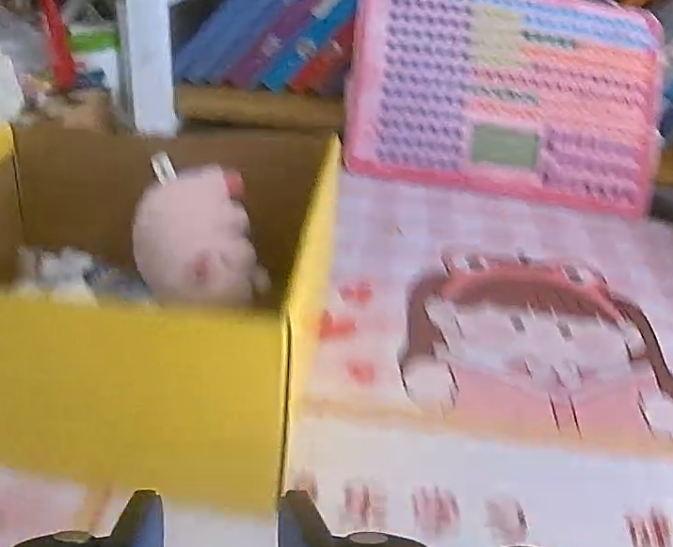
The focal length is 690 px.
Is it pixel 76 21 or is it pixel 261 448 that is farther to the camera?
pixel 76 21

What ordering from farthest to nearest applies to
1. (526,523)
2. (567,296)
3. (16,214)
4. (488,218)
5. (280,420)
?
1. (488,218)
2. (567,296)
3. (16,214)
4. (526,523)
5. (280,420)

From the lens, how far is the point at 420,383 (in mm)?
433

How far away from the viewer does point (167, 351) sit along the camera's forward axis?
0.922ft

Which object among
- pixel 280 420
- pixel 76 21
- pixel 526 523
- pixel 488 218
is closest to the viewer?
pixel 280 420

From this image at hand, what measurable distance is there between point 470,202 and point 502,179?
0.047 m

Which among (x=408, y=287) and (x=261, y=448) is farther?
(x=408, y=287)

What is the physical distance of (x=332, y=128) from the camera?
74.3 centimetres

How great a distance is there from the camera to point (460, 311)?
1.665 ft

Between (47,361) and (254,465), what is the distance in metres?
0.105

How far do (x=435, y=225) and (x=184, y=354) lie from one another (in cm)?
38.0

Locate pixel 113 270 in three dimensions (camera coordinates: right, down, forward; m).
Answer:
(-0.147, -0.003, 0.452)

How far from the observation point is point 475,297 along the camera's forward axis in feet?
1.726

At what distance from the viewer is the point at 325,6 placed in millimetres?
737

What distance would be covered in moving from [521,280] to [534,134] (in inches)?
7.66

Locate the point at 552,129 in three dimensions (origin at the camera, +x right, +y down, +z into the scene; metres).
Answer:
(0.219, -0.145, 0.677)

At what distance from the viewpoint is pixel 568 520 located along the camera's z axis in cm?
34.6

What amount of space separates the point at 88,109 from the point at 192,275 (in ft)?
1.402

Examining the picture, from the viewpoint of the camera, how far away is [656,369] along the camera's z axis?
470mm

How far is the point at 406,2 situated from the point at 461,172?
0.180 m

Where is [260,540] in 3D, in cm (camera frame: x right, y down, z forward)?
(-3.4, 12.7, 31.9)

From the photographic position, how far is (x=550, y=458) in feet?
1.266

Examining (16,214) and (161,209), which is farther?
(16,214)
